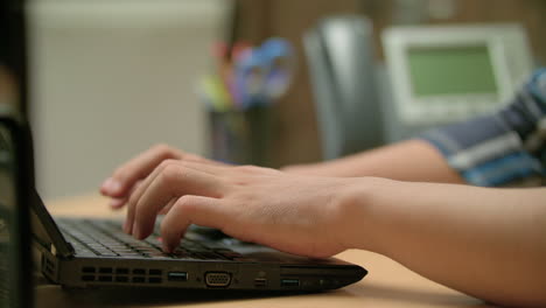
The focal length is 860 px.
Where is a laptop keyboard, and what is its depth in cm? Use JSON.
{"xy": [131, 246], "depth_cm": 55.5}
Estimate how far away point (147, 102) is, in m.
1.538
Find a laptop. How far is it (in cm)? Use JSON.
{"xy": [168, 270], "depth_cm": 51.8}
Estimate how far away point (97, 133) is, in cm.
153.2
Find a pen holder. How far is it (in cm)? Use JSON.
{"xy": [240, 135], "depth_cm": 123.1}
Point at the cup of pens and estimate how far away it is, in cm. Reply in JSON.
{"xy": [246, 99], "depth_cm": 118.8}
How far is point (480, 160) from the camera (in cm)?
77.0
